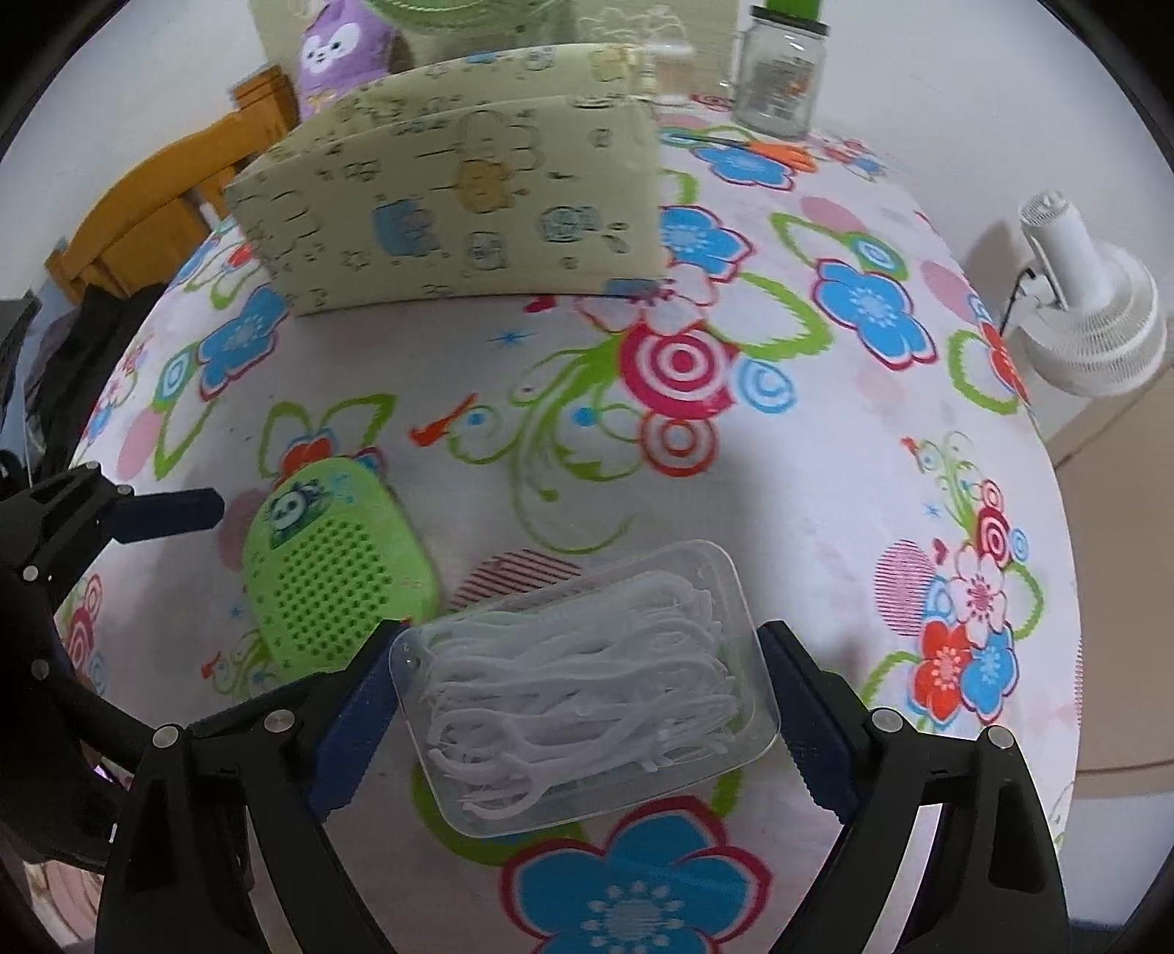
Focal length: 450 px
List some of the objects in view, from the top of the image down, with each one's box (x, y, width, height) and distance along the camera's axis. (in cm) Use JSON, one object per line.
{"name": "orange scissors", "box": [674, 130, 143, 42], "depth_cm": 27.6}
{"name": "green plastic toy", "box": [244, 458, 195, 223], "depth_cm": 14.3}

